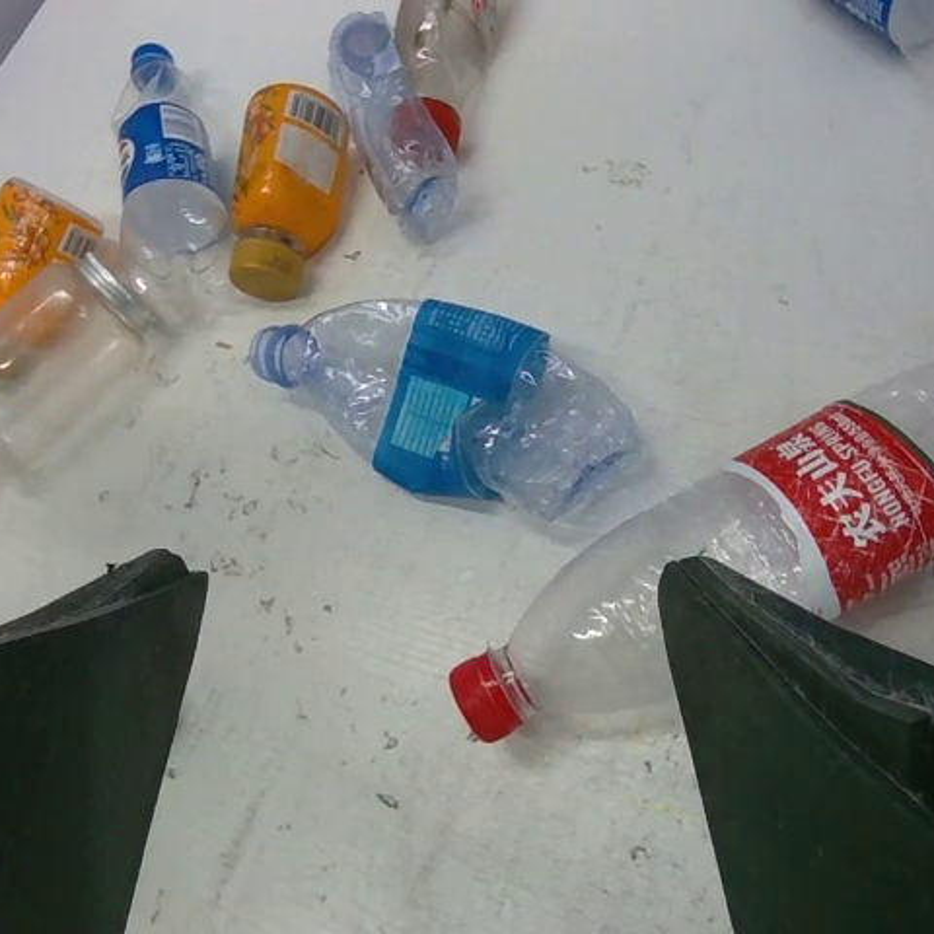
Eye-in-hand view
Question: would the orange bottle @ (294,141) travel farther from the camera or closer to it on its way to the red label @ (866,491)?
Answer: closer

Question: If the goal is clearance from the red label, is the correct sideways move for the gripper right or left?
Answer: left

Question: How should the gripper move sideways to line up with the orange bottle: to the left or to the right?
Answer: left

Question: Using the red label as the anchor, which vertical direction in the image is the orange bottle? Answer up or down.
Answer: up

